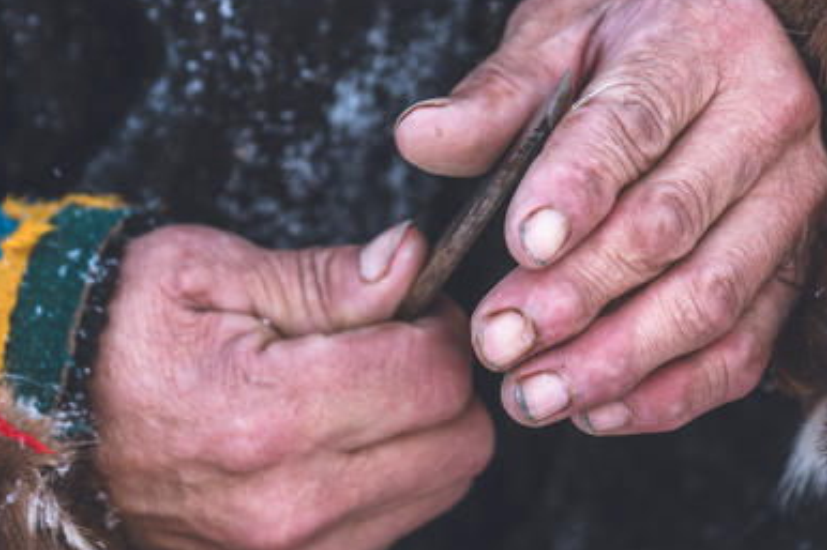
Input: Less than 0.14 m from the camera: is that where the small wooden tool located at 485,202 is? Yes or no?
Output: no
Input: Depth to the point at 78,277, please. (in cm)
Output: 28 cm
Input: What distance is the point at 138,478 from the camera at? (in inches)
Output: 11 in
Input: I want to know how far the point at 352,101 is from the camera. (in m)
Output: 0.35 m
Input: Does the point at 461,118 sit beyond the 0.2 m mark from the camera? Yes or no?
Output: yes
